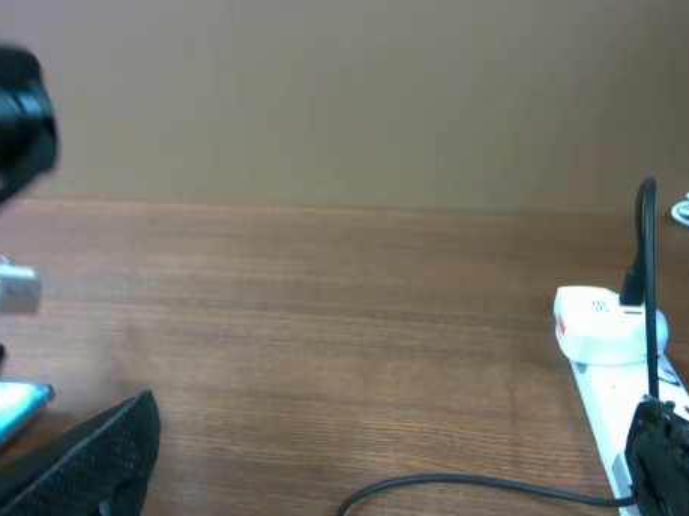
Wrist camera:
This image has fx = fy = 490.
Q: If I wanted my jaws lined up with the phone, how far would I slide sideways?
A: Left by 9.8 inches
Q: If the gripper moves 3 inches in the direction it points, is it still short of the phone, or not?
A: Yes
